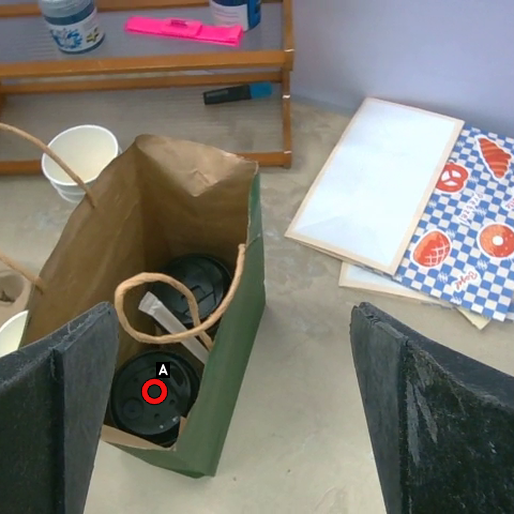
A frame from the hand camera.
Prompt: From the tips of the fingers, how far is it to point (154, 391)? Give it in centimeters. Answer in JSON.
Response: {"estimate_cm": 29.0}

